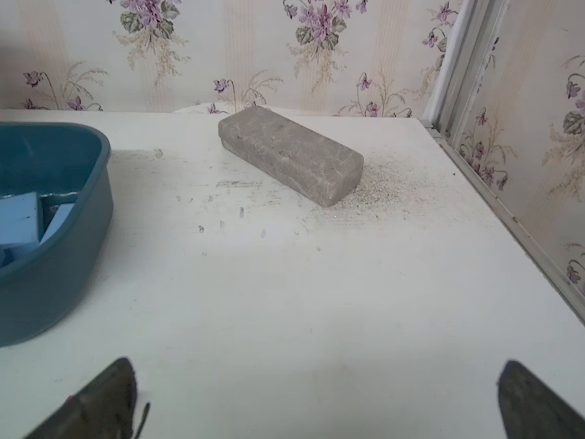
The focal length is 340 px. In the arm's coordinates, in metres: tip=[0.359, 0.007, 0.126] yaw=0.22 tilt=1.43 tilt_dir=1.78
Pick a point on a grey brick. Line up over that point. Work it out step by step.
Grey brick: at (290, 155)
Where the gripper would land: below the image
Offset right in the image ≈ -0.022 m
Offset up in the image ≈ 0.257 m
Image right, in the arm's axes = (cos(yaw), sin(yaw)) = (cos(0.22), sin(0.22)) = (0.976, 0.218)
Image up, in the arm's axes = (-sin(yaw), cos(yaw)) = (-0.218, 0.976)
Move = offset right · image right + offset up · image up = -0.022 · (0.976, 0.218) + 0.257 · (-0.218, 0.976) = (-0.077, 0.246) m
Target = tip + move = (0.359, 0.007) + (-0.077, 0.246) = (0.282, 0.253) m
Length of the move = √((-0.077)² + 0.246²) = 0.258 m
Lined up already (within 0.02 m)? 0.258 ≥ 0.02, so no
